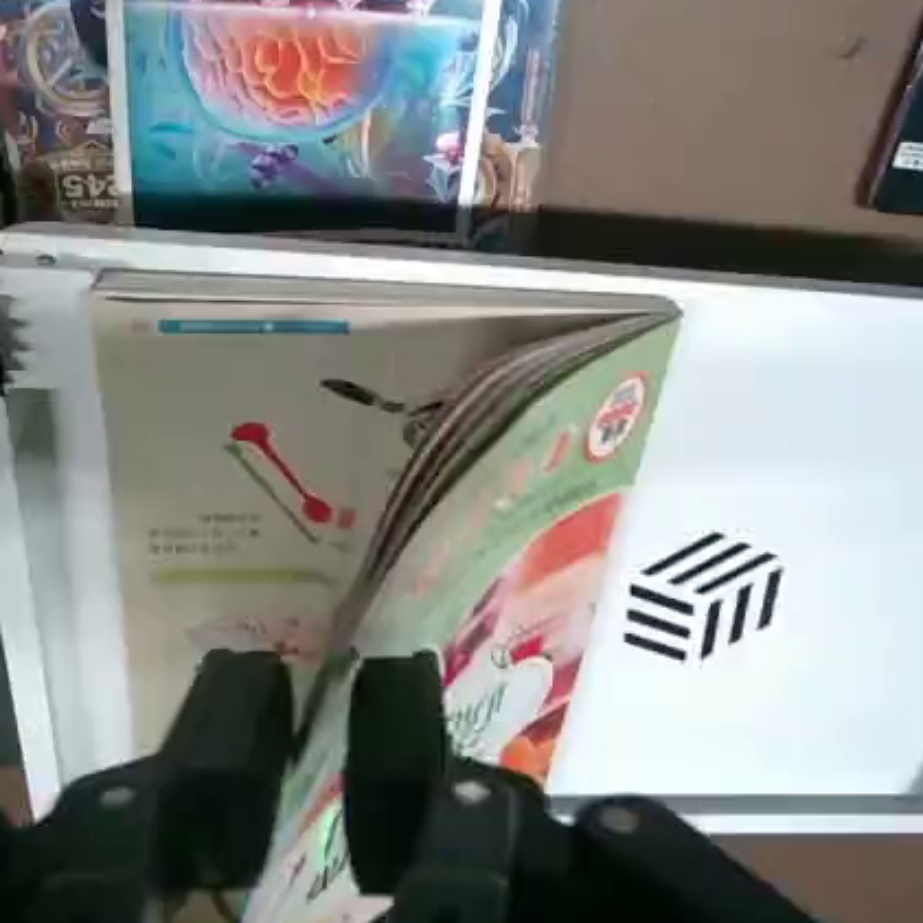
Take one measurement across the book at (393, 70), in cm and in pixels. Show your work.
Real span ≈ 16.4 cm
Opposite edges: (112, 70), (551, 70)
Apparent span = 551 − 112 = 439 px
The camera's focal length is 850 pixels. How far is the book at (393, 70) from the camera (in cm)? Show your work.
Distance = focal length × real span / apparent span = 850 × 16.4 / 439 = 31.8 cm
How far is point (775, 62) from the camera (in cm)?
33.9
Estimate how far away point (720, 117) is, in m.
0.348
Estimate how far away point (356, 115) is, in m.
0.319
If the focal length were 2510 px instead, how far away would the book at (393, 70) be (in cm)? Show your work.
Distance = focal length × real span / apparent span = 2510 × 16.4 / 439 = 93.8 cm
